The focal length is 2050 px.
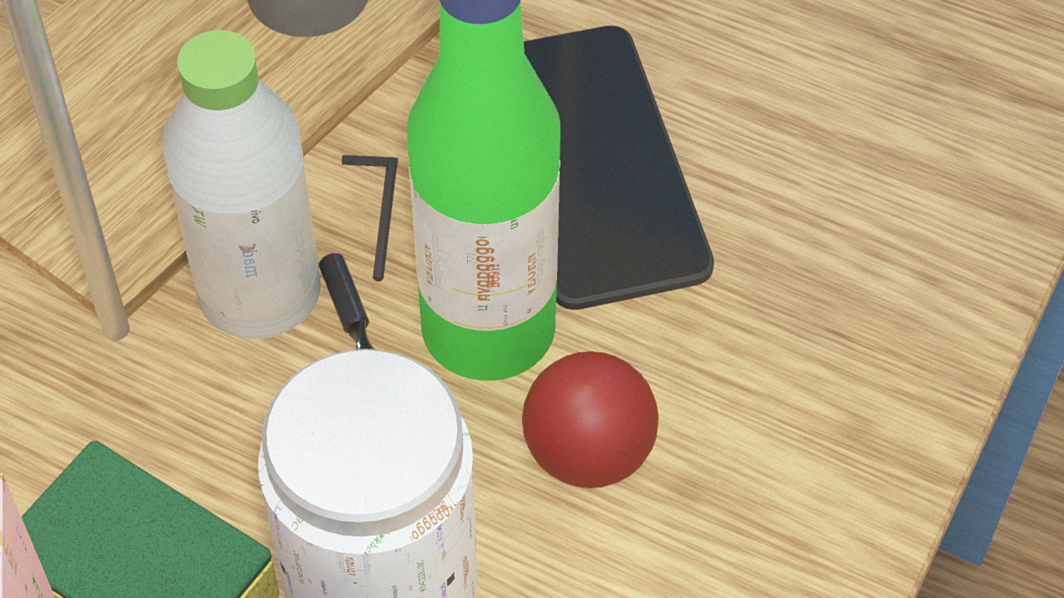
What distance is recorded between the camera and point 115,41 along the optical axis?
39.14 inches

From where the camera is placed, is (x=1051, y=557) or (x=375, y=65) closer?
(x=375, y=65)

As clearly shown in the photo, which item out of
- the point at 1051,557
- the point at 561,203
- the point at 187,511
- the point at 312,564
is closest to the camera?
the point at 312,564

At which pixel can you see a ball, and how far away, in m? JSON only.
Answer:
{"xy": [590, 419], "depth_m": 0.824}

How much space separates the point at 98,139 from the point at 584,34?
0.781 feet

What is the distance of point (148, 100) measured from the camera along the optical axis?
973mm

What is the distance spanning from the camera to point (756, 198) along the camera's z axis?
3.130 ft

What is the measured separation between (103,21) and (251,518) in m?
0.284

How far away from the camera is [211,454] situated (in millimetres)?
876

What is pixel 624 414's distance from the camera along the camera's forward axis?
0.828 meters

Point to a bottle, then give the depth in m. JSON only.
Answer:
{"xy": [240, 192], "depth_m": 0.822}

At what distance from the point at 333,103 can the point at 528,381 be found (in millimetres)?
176

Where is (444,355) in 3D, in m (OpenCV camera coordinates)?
(-0.038, 0.025, 0.893)

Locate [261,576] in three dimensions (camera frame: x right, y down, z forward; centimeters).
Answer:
(-10.6, 10.9, 80.8)

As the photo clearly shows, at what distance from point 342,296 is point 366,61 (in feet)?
0.453

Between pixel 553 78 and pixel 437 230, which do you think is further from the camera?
pixel 553 78

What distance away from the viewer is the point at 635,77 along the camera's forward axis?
98.5 cm

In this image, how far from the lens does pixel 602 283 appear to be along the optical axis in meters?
0.916

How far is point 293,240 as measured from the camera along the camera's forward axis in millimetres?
866
